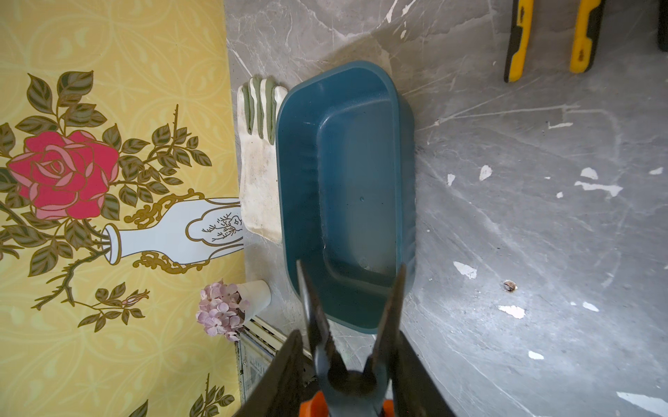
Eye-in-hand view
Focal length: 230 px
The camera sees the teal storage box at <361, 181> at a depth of 29 centimeters.
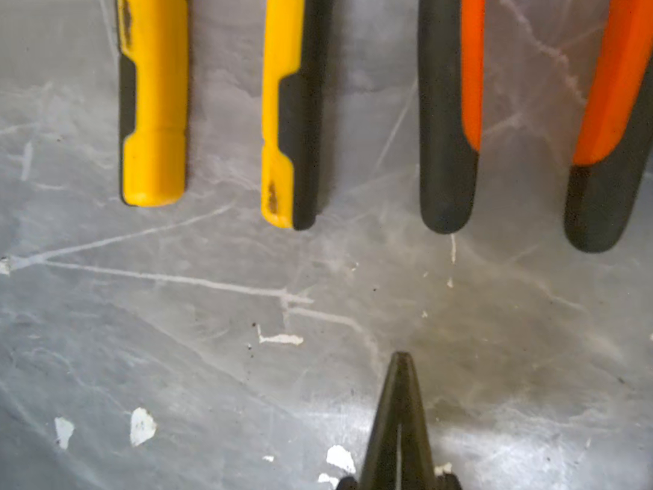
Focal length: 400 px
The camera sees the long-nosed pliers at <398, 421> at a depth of 8 centimeters.
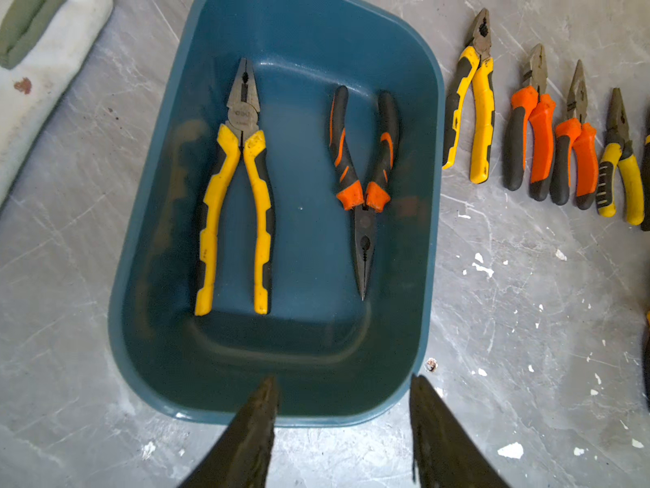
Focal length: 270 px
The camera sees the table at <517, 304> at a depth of 25 centimeters.
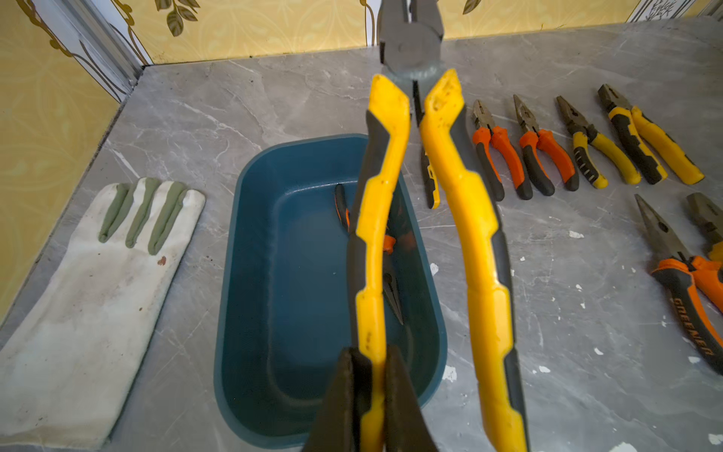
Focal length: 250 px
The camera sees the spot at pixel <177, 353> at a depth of 24 centimeters.
